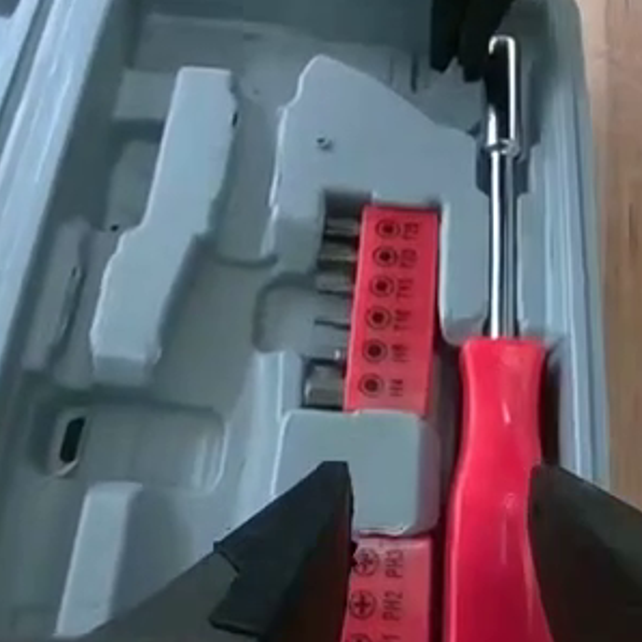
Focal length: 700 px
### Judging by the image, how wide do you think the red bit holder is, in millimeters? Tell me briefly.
18 mm wide.

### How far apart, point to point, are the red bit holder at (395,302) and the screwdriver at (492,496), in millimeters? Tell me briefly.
About 44 mm, straight-line.

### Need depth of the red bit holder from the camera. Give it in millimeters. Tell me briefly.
Its depth is about 142 mm.

